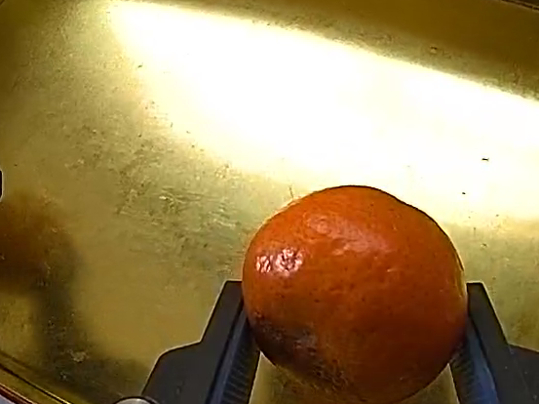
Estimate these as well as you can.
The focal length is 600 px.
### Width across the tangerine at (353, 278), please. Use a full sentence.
The width across the tangerine at (353, 278) works out to 41 mm.

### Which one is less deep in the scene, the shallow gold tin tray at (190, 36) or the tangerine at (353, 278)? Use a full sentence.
The nearer to the camera, of the shallow gold tin tray at (190, 36) and the tangerine at (353, 278), is the tangerine.

